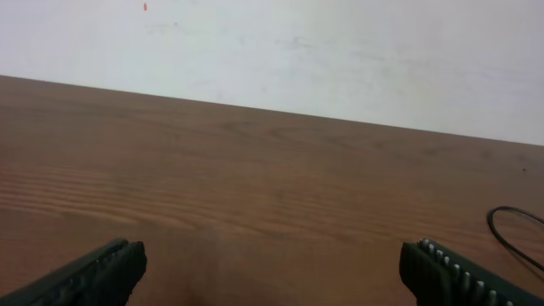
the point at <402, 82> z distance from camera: 23.1 in
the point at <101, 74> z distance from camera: 22.2 in
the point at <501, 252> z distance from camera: 13.8 in
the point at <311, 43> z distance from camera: 21.3 in
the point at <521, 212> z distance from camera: 16.9 in
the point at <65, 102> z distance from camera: 20.3 in
